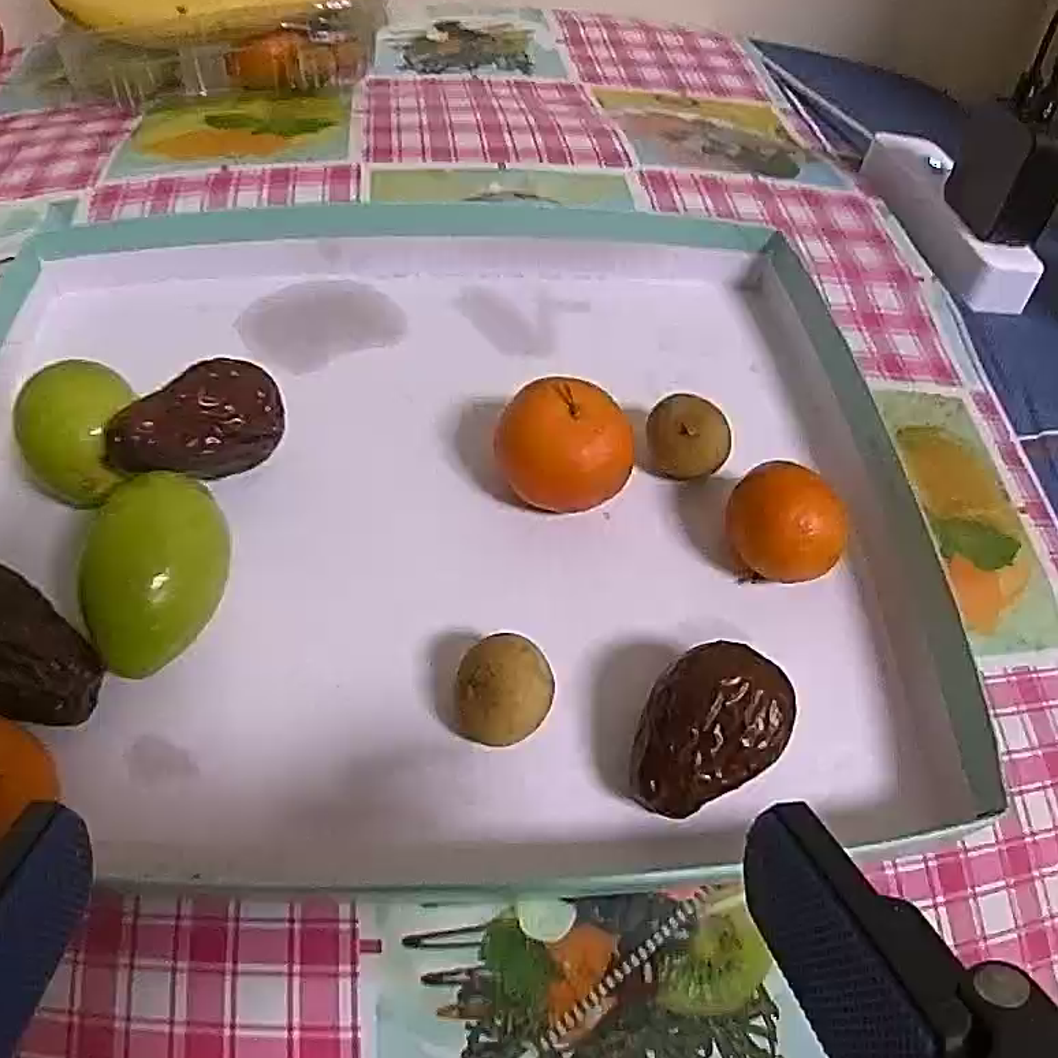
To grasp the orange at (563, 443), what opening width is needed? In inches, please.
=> 1.5 in
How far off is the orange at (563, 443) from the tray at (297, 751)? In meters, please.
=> 0.106 m
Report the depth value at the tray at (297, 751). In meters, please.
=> 0.204 m
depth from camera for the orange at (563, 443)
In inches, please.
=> 8.7 in
